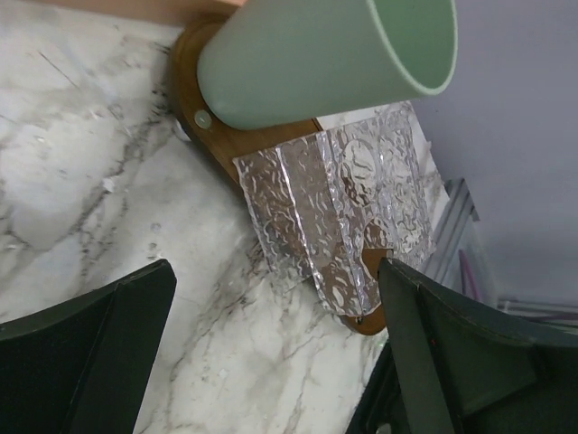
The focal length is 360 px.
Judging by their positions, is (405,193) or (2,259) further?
(405,193)

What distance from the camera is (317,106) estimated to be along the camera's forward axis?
17.6 cm

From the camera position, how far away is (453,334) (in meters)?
0.082

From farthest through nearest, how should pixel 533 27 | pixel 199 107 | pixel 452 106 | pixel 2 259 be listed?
pixel 452 106 > pixel 533 27 > pixel 199 107 > pixel 2 259

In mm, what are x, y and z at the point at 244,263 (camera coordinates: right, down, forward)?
(-36, 31, 267)

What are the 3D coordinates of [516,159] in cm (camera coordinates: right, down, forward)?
(31.8, -8.8, 49.9)

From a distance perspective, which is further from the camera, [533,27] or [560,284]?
[560,284]

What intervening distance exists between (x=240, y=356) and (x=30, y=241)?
0.155 metres

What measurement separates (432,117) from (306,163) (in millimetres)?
410

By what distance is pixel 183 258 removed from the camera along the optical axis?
23.4 cm

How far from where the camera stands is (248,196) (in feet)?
0.761

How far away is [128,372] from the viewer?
107 mm

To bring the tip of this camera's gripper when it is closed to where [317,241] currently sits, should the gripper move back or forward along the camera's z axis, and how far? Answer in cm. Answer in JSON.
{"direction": "forward", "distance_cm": 4.8}

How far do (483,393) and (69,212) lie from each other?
0.201 metres

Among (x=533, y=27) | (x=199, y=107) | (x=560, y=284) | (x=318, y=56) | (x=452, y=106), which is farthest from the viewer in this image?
(x=560, y=284)

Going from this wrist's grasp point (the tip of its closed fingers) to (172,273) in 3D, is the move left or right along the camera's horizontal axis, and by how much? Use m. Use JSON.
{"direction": "left", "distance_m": 0.043}

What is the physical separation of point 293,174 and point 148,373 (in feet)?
0.383

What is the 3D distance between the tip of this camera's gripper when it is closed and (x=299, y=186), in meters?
0.058

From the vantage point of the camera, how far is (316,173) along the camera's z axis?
182mm

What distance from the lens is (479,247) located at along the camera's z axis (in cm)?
61.9

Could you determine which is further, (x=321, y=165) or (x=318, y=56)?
(x=321, y=165)

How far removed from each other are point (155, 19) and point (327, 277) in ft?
0.628

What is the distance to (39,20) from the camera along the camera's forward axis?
183 millimetres

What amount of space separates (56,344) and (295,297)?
0.239m

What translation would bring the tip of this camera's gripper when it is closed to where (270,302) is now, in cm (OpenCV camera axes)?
(-1.0, 4.6, 13.5)

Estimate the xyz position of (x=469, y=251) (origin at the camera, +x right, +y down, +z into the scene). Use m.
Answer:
(0.292, 0.049, 0.582)

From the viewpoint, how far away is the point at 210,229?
248 mm
